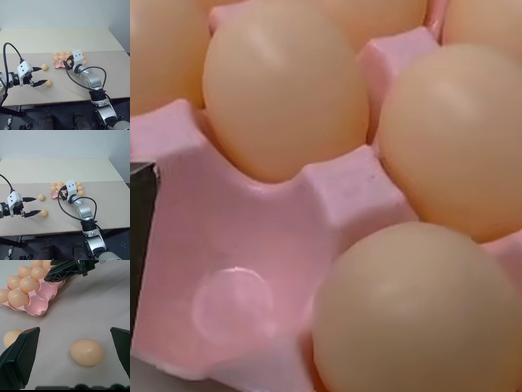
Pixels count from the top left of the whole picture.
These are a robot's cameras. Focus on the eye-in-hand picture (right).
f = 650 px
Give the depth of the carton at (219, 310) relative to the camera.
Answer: Around 14.7 cm
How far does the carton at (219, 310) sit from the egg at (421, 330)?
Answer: Around 5.5 cm
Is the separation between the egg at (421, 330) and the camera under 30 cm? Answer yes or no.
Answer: Yes
